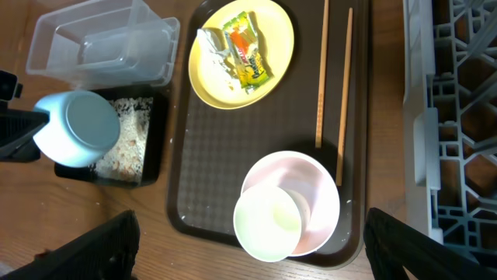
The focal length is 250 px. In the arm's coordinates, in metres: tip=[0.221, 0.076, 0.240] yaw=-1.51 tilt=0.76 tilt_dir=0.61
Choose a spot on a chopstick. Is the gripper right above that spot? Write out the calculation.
Chopstick: pixel (349, 26)
Spot straight below the gripper: (331, 205)
Gap right in the image: about 0.033 m
Gap up in the image: about 0.231 m
Image right, in the arm's axes = (cos(yaw), sin(yaw)) = (cos(-1.51), sin(-1.51)) = (0.061, -0.998)
Image up, in the arm's axes = (-sin(yaw), cos(yaw)) = (0.998, 0.061)
Move = gap right * image right + gap up * image up = 0.033 * (0.061, -0.998) + 0.231 * (0.998, 0.061) = (0.233, -0.019) m
New position = tip + move = (0.221, 0.076) + (0.233, -0.019) = (0.454, 0.057) m
Length of the move = sqrt(0.233^2 + (-0.019)^2) = 0.234 m
Lined up (within 0.02 m)? 0.234 >= 0.02, so no
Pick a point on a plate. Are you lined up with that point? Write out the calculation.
Plate: pixel (269, 18)
Spot straight below the gripper: (331, 205)
Gap right in the image: about -0.078 m
Gap up in the image: about 0.273 m
Image right, in the arm's axes = (cos(yaw), sin(yaw)) = (cos(-1.51), sin(-1.51)) = (0.061, -0.998)
Image up, in the arm's axes = (-sin(yaw), cos(yaw)) = (0.998, 0.061)
Move = gap right * image right + gap up * image up = -0.078 * (0.061, -0.998) + 0.273 * (0.998, 0.061) = (0.268, 0.094) m
New position = tip + move = (0.221, 0.076) + (0.268, 0.094) = (0.489, 0.170) m
Length of the move = sqrt(0.268^2 + 0.094^2) = 0.284 m
Lined up (within 0.02 m)? 0.284 >= 0.02, so no
